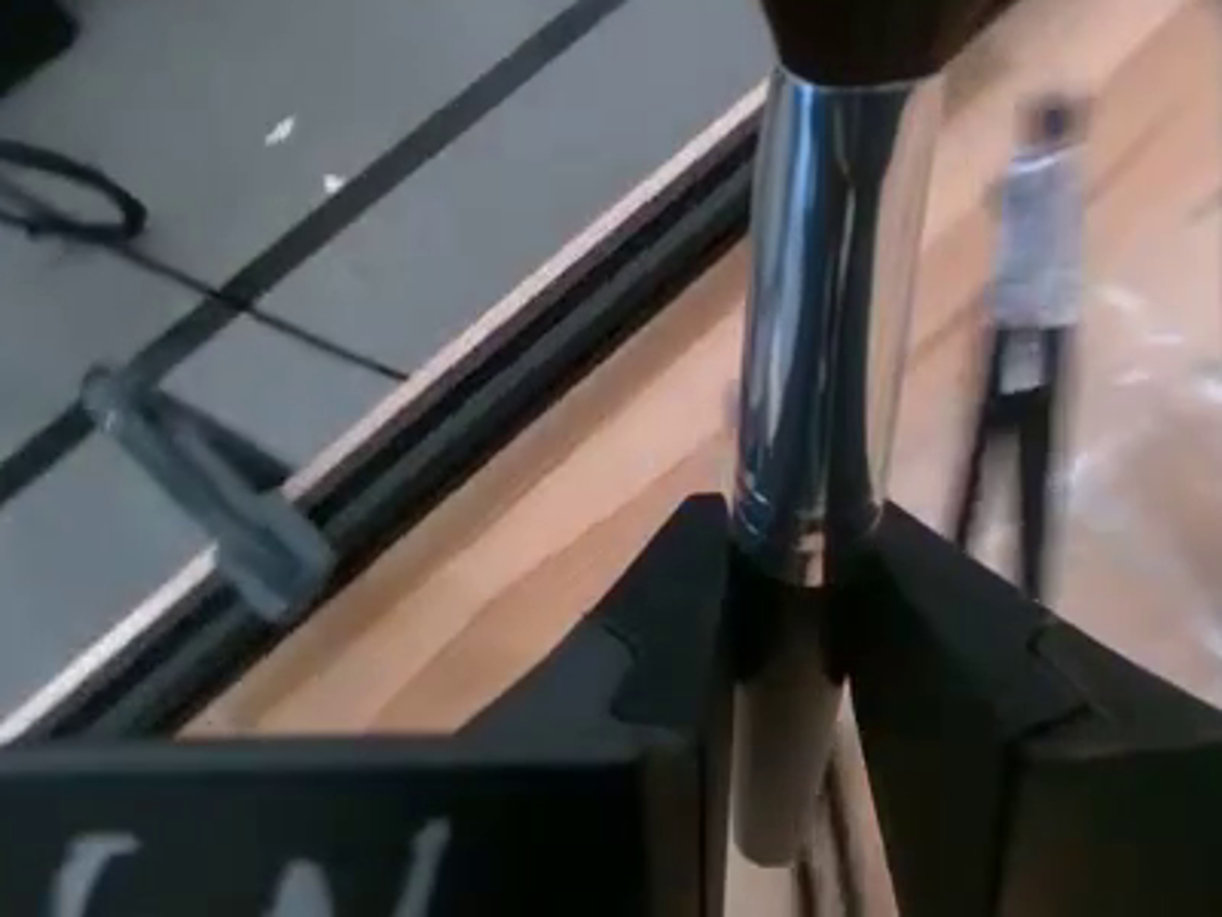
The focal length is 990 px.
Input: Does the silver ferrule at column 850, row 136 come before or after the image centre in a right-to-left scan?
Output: before
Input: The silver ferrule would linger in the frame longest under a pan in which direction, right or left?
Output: right
